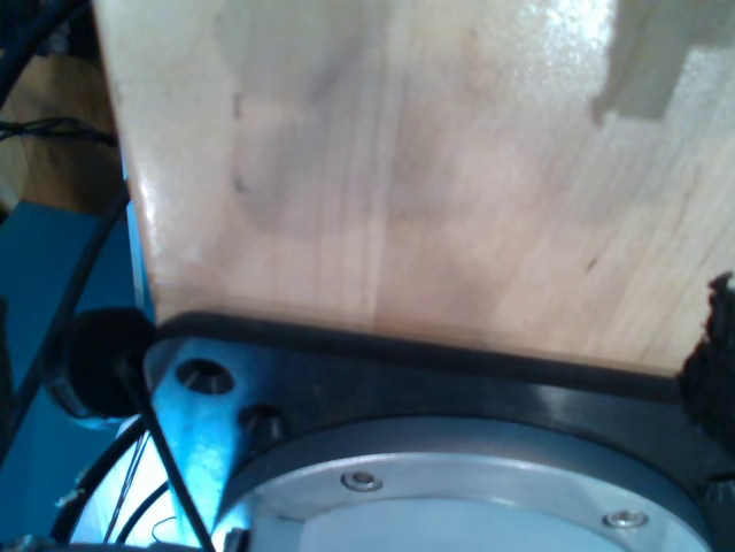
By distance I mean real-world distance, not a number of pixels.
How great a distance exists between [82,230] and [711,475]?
1312 mm

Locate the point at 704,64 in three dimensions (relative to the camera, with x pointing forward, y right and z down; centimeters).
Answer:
(9.4, 4.5, -2.9)

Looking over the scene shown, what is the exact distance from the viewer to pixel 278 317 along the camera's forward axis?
0.136 m

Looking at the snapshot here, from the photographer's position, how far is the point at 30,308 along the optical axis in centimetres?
120.9

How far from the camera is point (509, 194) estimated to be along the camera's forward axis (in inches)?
4.38

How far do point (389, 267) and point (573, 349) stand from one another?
0.040 metres

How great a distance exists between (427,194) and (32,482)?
1184 millimetres

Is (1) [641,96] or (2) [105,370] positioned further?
(2) [105,370]

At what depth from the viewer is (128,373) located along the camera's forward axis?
0.149 metres

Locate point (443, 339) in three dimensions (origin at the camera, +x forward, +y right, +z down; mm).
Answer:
(136, 15, 11)

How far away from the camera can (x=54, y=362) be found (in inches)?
5.76

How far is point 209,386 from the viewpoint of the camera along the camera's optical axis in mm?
145

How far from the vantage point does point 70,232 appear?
130.9cm

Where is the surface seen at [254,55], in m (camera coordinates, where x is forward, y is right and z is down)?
(0.099, -0.016, -0.032)

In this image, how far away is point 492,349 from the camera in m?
0.136

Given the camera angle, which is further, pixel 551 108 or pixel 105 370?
pixel 105 370

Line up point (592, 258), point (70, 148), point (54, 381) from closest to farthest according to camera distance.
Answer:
point (592, 258) → point (54, 381) → point (70, 148)

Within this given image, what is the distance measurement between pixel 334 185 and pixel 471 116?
2.5cm

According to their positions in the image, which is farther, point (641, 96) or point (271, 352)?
point (271, 352)

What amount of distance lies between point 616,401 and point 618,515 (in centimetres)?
2.7

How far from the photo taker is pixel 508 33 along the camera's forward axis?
0.094 meters

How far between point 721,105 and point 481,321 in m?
0.054

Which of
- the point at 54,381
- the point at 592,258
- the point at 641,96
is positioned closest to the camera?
the point at 641,96
